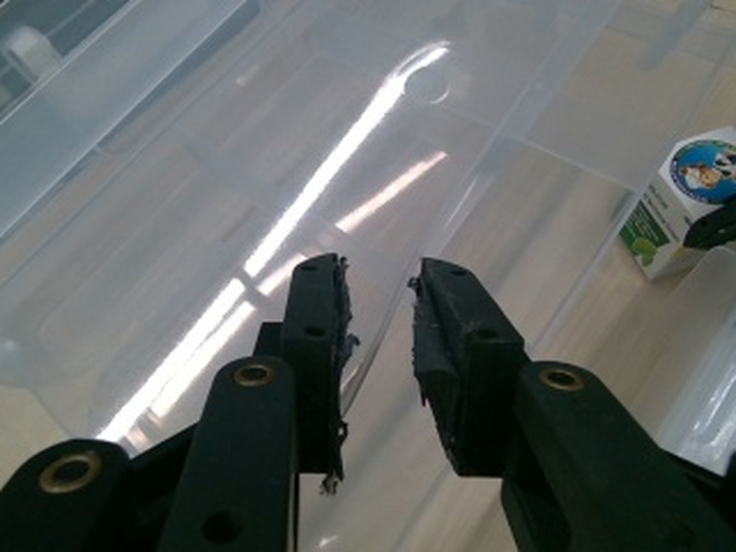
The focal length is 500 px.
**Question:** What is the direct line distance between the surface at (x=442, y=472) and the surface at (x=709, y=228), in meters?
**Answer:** Roughly 0.171 m.

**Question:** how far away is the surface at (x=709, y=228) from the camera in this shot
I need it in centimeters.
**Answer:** Roughly 22.1 cm.

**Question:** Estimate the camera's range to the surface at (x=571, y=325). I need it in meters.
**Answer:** Roughly 0.296 m.

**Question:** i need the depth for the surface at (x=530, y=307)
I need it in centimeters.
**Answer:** Roughly 30.4 cm.

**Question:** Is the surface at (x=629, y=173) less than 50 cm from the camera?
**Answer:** Yes.

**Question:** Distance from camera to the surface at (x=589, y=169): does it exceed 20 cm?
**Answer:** Yes.

